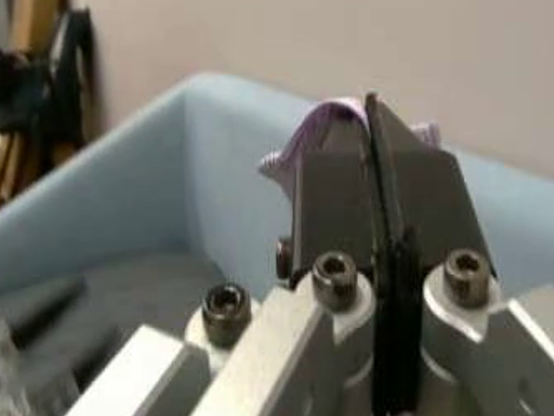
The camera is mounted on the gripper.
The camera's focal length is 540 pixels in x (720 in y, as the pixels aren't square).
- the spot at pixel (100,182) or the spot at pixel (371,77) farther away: spot at pixel (100,182)
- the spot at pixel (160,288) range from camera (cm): 136
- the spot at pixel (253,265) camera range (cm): 130
